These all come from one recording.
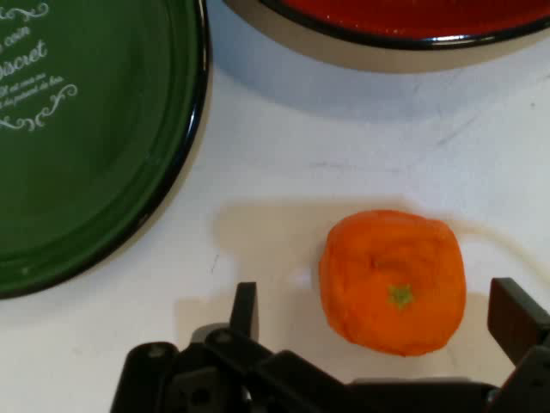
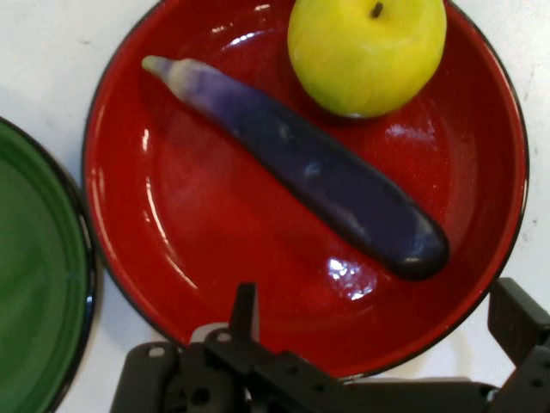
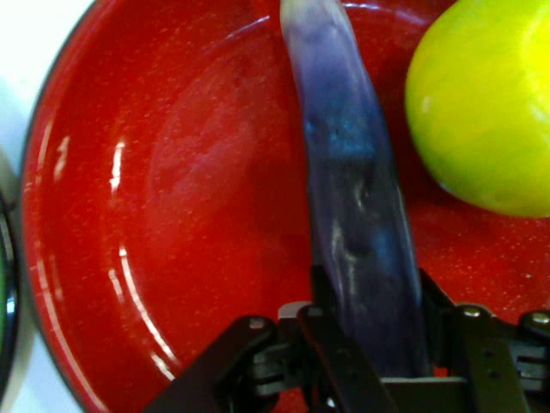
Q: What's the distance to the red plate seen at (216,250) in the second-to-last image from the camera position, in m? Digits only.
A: 0.313
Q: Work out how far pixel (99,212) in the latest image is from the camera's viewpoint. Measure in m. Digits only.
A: 0.215
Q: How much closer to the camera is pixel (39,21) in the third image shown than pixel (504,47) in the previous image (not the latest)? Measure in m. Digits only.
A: 0.102
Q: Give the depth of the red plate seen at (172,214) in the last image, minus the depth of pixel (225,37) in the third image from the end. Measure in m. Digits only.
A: -0.034
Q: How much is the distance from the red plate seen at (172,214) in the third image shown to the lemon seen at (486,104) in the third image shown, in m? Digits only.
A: 0.129
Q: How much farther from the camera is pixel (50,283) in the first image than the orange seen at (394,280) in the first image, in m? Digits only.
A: 0.040
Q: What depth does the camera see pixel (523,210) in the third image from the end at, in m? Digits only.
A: 0.234
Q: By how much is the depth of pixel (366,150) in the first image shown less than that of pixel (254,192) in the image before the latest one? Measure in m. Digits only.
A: 0.074
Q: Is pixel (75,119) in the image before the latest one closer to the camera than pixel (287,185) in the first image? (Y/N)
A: N.
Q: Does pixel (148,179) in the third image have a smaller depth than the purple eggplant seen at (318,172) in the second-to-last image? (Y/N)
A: Y.
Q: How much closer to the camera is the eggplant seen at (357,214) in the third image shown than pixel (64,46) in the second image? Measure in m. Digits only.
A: 0.168
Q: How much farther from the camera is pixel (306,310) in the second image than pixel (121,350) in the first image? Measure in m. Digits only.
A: 0.048
